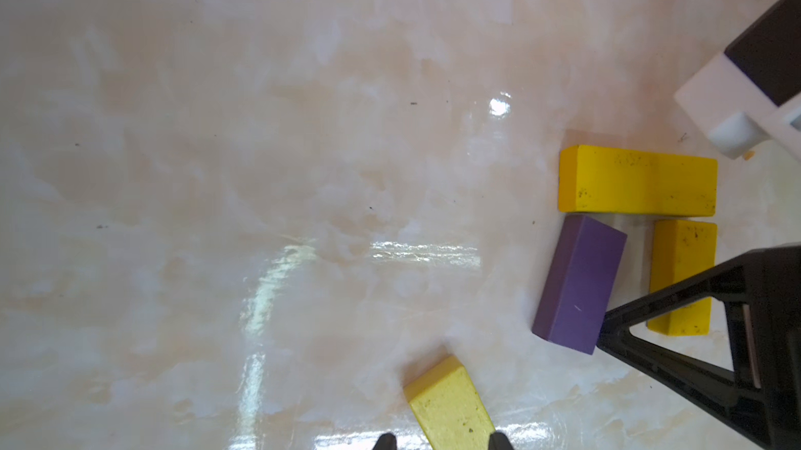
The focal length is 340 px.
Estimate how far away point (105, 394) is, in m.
0.128
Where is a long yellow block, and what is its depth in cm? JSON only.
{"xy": [612, 180], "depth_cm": 16.8}
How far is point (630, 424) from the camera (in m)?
0.200
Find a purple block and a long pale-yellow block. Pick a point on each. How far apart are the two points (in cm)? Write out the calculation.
Purple block: pixel (581, 274), depth ≈ 16.7 cm
Long pale-yellow block: pixel (442, 395), depth ≈ 15.0 cm
Gap across the image ≈ 8.3 cm
Depth gap = 16.7 − 15.0 = 1.7 cm
Total distance = √(gap across the image² + depth gap²) = √(8.3² + 1.7²) = 8.5 cm
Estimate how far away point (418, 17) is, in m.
0.153
